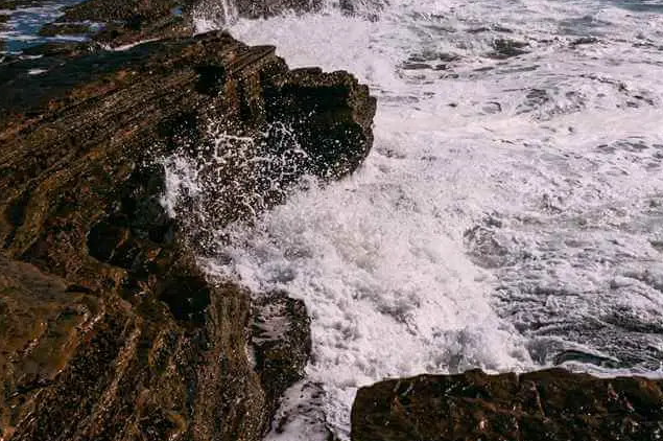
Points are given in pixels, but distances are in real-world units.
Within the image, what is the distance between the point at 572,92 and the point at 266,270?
8.47m

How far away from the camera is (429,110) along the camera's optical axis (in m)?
11.0

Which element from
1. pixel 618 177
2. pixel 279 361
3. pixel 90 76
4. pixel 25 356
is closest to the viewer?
pixel 25 356

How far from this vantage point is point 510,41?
1551 centimetres

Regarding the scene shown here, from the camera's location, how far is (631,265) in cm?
627

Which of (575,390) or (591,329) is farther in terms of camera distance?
(591,329)

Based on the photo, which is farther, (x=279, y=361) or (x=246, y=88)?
(x=246, y=88)

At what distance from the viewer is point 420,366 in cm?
522

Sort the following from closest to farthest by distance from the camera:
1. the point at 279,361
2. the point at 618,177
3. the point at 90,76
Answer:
1. the point at 279,361
2. the point at 90,76
3. the point at 618,177

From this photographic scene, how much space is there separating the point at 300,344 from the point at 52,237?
2294 mm

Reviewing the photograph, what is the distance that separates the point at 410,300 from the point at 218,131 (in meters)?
3.31

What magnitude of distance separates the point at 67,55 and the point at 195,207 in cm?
345

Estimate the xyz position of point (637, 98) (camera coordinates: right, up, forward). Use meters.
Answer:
(6.28, 2.50, 11.12)

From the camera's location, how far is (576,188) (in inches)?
313

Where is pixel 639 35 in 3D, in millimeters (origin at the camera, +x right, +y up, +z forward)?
(8987, 5405, 15696)

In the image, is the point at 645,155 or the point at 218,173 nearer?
the point at 218,173

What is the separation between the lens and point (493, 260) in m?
6.65

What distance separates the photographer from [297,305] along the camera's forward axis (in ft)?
17.7

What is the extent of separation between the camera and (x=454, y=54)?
14617 millimetres

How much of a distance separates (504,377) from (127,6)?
35.5 ft

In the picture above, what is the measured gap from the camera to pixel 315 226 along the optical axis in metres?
6.84

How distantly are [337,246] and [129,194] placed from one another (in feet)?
7.86

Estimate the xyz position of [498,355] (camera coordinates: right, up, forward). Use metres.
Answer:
(1.57, -1.26, 5.24)
